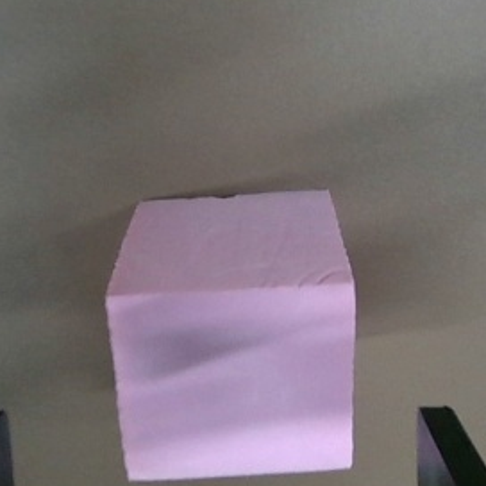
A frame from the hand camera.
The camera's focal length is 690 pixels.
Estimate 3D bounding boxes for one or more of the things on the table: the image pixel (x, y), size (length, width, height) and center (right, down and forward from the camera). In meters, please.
- pink cube: [231, 320], [0.059, 0.055, 0.063], [-0.002, 0.021, 0.205] m

